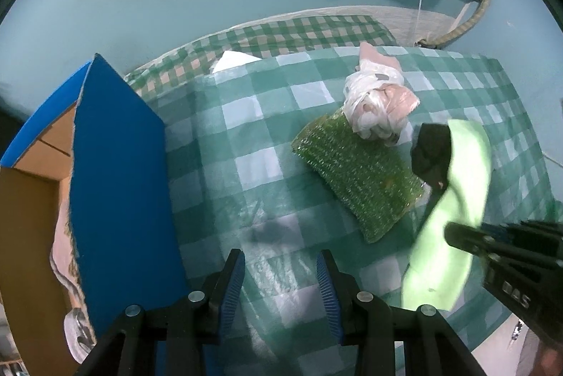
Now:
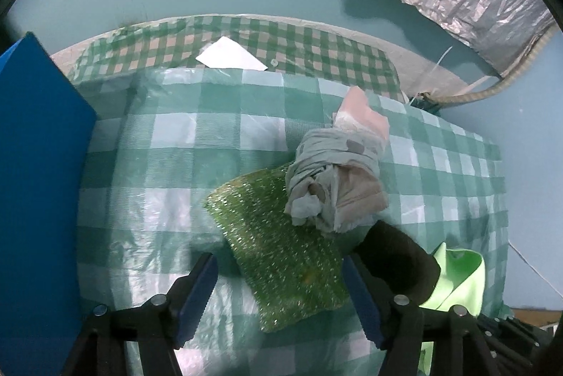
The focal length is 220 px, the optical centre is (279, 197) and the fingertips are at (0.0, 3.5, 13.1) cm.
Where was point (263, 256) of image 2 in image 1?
[349, 173]
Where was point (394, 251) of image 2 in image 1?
[443, 134]
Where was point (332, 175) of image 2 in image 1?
[376, 96]
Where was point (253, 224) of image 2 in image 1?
[333, 152]
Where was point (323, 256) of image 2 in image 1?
[392, 163]
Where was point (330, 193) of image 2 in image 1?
[379, 108]
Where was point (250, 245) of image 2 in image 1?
[337, 167]
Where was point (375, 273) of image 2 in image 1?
[435, 165]
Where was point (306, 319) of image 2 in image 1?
[398, 223]
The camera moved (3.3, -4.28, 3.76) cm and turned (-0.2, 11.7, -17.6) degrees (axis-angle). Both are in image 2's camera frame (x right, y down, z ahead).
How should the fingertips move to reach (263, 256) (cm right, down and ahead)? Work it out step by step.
Same point in image 1: (349, 173)
Lens distortion: small
Corrected for the turn = (349, 173) rotated by (0.2, -11.7, 17.6) degrees = (306, 188)
Parallax in y = 188 - 256 = -68 px
Pixels from centre = 188 - 197 = -9 px
Depth = (focal length * move down - pixels from centre * move ahead) / parallax = (220 * (-4.28) - (-9) * 3.76) / (-68) = (-941.6 - (-33.84)) / (-68) = -907.76 / (-68) = 13.3 cm
Right of the camera = (x - centre x) * depth / focal length = (263 - 279) * 13.3 / 220 = -1.0 cm
Down from the camera = (y - centre y) * depth / focal length = (256 - 197) * 13.3 / 220 = 3.6 cm
Offset = (right, down, depth) - fingertips = (-1.0, 3.6, 13.3) - (0.0, 3.5, 13.1) = (-1.0, 0.1, 0.2) cm
Between the fingers? yes
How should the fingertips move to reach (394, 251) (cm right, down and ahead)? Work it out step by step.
Same point in image 1: (443, 134)
Lens distortion: too large to triangulate
Depth ~ 12.9 cm
Right of the camera ~ 7.7 cm
Down from the camera ~ 3.6 cm
Offset = (right, down, depth) - fingertips = (7.7, 3.6, 12.9) - (0.0, 3.5, 13.1) = (7.7, 0.1, -0.2) cm
Between the fingers? no
